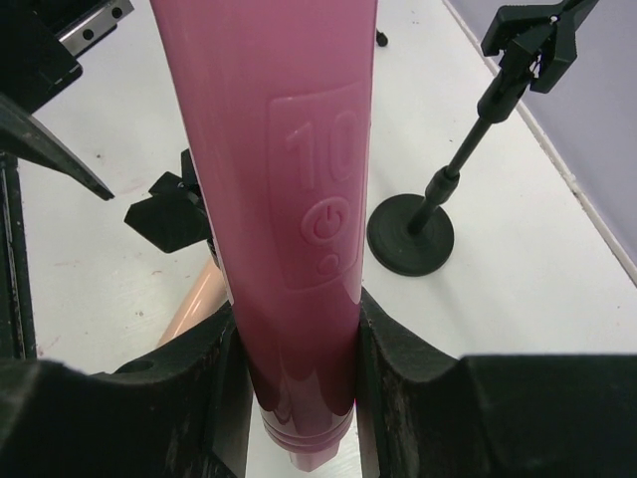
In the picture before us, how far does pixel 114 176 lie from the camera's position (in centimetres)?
51.9

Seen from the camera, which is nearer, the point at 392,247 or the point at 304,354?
the point at 304,354

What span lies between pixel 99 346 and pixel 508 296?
0.485 meters

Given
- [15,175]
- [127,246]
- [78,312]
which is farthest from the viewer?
[15,175]

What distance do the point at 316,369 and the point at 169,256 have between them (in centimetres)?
42.8

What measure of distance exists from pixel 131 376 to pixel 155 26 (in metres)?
0.713

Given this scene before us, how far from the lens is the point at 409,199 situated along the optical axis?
0.506 m

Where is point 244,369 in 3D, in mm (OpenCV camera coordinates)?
(-22, 36, 109)

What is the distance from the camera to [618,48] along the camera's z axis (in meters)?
0.444

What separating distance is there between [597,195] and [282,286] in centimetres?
60.2

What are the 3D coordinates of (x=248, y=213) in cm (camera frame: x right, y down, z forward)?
(-1.2, -0.5, 6.5)

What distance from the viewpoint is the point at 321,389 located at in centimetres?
10.1

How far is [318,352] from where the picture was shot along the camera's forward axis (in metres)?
0.091

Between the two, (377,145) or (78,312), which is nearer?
(78,312)

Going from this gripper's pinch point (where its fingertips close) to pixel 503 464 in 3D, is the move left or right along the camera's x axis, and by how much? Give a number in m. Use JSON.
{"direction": "right", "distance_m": 0.021}

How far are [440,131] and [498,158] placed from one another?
0.295 ft

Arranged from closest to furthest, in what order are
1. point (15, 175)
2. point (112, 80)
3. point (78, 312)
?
point (78, 312) < point (15, 175) < point (112, 80)

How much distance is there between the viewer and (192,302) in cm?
42.9

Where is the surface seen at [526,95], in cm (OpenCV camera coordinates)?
(31.3, -22.3, 59.2)

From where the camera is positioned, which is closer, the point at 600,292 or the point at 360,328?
the point at 360,328

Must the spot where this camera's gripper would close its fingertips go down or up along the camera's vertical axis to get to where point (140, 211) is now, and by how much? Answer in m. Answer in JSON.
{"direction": "up", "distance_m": 0.033}

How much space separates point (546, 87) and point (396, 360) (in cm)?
22.0

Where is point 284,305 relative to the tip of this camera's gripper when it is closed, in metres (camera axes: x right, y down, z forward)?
(-0.001, -0.007, -0.070)

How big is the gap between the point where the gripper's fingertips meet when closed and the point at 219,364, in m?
0.066

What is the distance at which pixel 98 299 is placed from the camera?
0.457 m

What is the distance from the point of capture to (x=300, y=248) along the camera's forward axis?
0.070 meters

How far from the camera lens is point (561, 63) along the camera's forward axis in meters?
0.208
